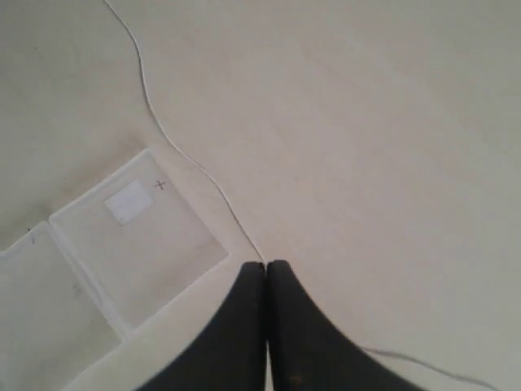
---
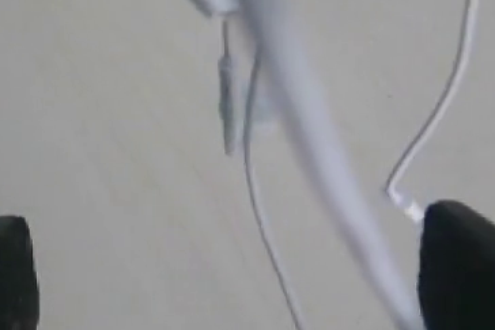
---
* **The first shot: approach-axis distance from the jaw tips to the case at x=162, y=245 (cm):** 17.9
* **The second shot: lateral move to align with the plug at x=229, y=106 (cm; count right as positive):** 1.0
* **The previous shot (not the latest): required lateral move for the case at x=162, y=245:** left
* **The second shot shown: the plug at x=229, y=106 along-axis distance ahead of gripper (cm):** 27.4
